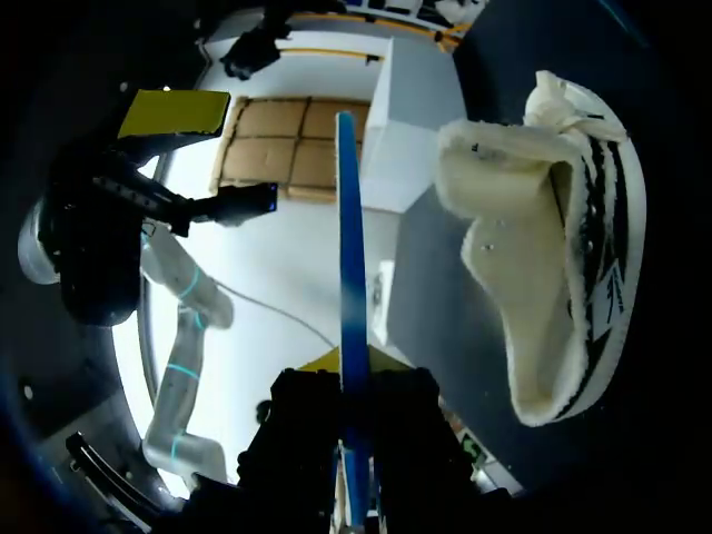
Q: Which has the lower depth value, the insole at pixel 350,256 or the spot at 175,159?
A: insole at pixel 350,256
Q: How long would a straight line from the spot at 224,339 to the insole at pixel 350,256 be? Give it in meters. No need to be exact. Number only.
A: 1.7
Q: Which is the closer of the two, the spot at 501,264 or the spot at 225,442?
A: spot at 501,264
Q: In the actual world, the spot at 235,374 is how far from the spot at 266,124? Give it in meters. No need to be exact. Number only.
A: 1.8
Q: Quick one: depth of the spot at 224,339? Give it in meters. No need to be exact. Number only.
A: 1.4
Q: Give me the depth of the spot at 266,124. Give it in meters. No need to be exact. Number only.
A: 1.4
Q: How far is the spot at 260,119 from where the picture was taken? Give it in meters. No need to be exact. Number only.
A: 1.4
